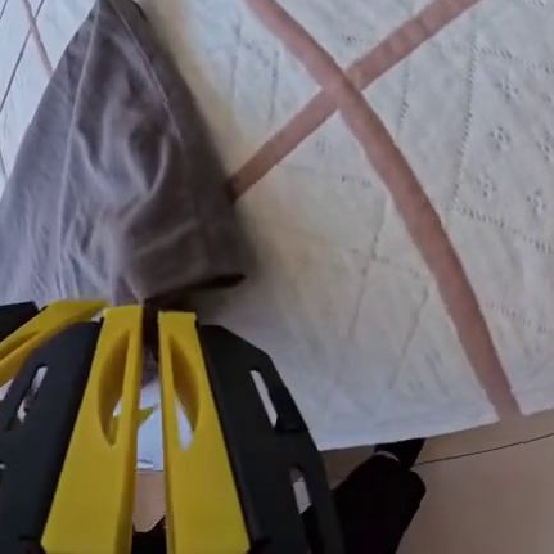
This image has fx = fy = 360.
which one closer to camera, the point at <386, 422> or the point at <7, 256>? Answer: point at <386, 422>
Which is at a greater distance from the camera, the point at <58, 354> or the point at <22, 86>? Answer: point at <22, 86>
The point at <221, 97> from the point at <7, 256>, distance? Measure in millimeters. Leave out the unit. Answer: 291
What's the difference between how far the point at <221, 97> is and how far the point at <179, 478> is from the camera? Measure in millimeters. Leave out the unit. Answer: 101
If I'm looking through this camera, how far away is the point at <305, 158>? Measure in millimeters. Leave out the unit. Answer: 145
